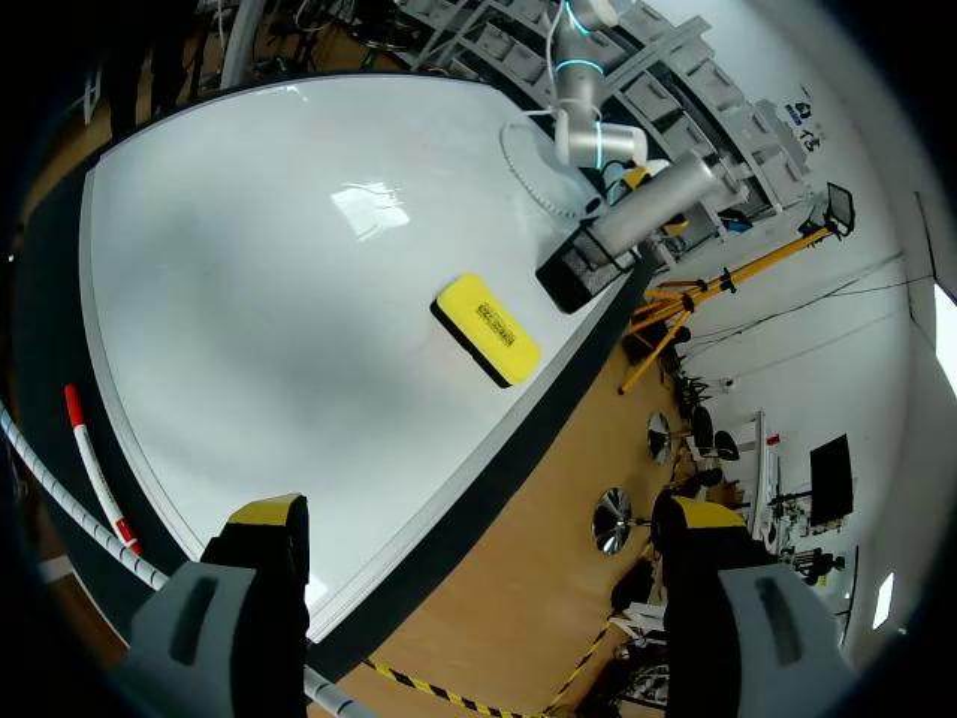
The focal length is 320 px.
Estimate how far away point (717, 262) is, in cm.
176.3
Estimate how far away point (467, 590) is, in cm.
94.2
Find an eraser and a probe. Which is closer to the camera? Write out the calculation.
Eraser: pixel (488, 329), depth ≈ 28.1 cm
Probe: pixel (651, 202), depth ≈ 25.4 cm
Compare the depths: 25.4 < 28.1
Answer: probe
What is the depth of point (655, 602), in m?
1.493
